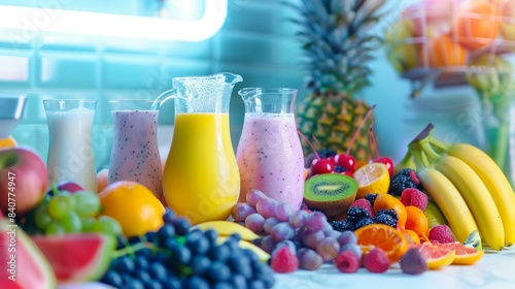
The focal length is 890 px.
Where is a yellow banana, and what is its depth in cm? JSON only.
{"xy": [475, 199], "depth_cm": 118.7}
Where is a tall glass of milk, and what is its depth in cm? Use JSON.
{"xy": [71, 141], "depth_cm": 109.4}
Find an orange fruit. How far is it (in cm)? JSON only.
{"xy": [132, 207], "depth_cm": 93.3}
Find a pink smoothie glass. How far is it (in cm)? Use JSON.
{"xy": [271, 146], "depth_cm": 112.3}
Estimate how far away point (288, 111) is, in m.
1.139
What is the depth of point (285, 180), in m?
1.119
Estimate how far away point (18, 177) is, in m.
0.787
